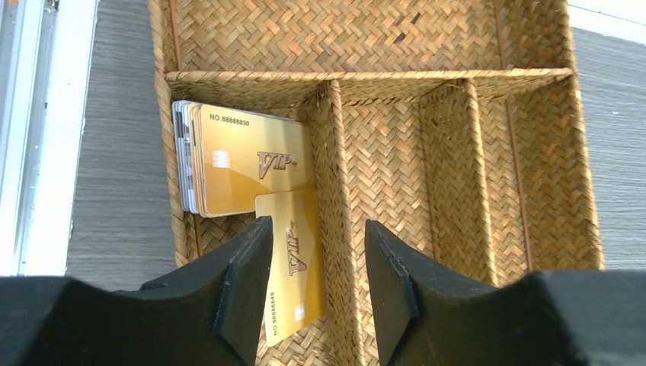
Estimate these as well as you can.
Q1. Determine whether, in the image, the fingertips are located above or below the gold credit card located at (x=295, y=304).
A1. above

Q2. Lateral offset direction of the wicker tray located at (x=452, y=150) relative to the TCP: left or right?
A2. right

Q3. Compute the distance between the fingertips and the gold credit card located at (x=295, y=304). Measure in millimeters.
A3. approx. 75mm

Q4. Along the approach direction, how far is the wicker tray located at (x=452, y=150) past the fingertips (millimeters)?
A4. approx. 72mm

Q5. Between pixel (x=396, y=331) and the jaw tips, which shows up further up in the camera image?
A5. the jaw tips

